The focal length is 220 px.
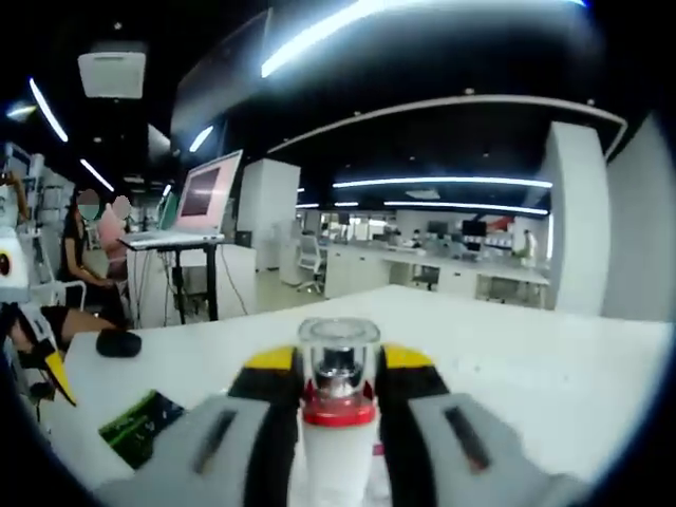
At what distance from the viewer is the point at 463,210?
449.4cm

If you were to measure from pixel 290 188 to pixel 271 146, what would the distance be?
1.07 m

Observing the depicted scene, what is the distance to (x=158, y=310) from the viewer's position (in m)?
1.28

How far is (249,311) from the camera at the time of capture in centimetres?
192.7

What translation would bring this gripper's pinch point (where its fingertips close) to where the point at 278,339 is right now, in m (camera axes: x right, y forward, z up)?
(-0.124, 0.269, -0.118)

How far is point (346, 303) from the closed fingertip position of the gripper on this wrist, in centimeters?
56.2

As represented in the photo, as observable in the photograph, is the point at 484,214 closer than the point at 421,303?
No

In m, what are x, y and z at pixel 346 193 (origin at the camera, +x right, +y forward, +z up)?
(0.244, 5.164, 1.347)

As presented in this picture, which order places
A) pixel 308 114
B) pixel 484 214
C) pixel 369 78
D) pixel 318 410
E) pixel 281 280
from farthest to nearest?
pixel 484 214 > pixel 281 280 > pixel 308 114 > pixel 369 78 > pixel 318 410

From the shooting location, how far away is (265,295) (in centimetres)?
302.6

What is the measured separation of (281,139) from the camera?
383.9cm

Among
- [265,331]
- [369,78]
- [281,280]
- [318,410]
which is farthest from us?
[281,280]

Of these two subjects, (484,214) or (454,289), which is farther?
(484,214)

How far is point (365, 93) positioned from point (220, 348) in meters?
2.92

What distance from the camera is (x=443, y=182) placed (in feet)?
14.61

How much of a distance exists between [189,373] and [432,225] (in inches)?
202.89

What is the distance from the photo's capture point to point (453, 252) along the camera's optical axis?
173.07 inches

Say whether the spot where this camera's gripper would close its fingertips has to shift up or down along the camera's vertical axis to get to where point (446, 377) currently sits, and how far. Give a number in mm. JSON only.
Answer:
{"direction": "down", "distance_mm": 149}

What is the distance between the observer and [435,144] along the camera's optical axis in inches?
122.03

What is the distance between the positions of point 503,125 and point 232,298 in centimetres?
377.5

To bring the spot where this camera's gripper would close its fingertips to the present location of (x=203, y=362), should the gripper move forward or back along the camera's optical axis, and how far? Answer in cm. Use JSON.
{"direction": "forward", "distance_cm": 13.9}

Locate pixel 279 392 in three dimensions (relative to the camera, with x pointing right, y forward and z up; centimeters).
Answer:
(-2.0, 6.6, -5.1)

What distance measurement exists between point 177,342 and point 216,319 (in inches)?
17.42

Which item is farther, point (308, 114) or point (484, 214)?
point (484, 214)

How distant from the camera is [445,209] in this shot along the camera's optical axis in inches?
182.47

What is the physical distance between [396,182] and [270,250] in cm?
310.7

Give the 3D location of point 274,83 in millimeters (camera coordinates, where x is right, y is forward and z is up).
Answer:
(-800, 2174, 2133)
